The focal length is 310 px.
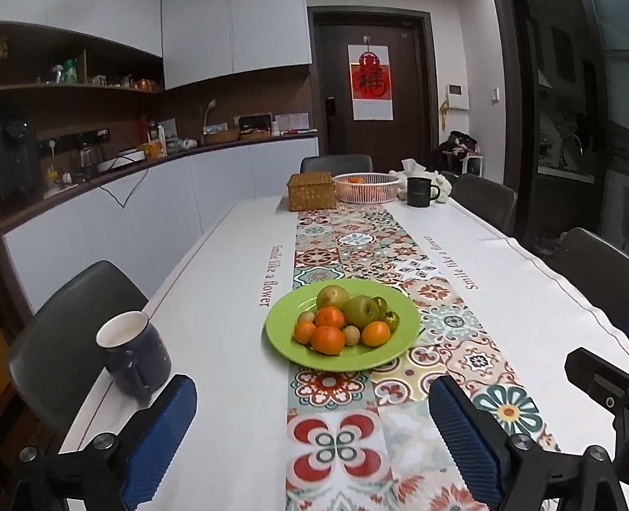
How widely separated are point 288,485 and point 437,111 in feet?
8.43

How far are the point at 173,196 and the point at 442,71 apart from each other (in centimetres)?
219.1

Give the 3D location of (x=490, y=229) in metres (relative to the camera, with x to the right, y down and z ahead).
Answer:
(0.520, -0.092, 0.809)

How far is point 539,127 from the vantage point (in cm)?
153.7

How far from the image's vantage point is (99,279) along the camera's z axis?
0.51 m

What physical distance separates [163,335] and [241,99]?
83.34 inches

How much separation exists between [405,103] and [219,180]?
1626 mm

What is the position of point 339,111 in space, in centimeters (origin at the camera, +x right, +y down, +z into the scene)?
(20.4, -118.4, 232.4)

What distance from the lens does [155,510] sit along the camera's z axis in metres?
0.18

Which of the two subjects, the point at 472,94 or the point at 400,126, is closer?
the point at 472,94

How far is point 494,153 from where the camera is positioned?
1.86 metres

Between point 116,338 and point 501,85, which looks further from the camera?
point 501,85

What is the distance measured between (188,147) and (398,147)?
1.67 metres

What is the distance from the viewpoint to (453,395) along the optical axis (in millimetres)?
89

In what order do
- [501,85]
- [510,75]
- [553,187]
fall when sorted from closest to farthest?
[510,75]
[501,85]
[553,187]

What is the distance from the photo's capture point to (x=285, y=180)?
6.802 feet

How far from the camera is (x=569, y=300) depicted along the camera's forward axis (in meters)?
0.44

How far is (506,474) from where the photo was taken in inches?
2.02

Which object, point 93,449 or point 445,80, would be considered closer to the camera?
point 93,449

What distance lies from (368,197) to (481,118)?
162.3cm

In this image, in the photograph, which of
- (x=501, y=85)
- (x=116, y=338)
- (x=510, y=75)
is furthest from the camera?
(x=501, y=85)

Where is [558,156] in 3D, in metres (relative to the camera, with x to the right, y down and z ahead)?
(2.256, -1.018, 2.101)

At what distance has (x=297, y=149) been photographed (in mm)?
1998
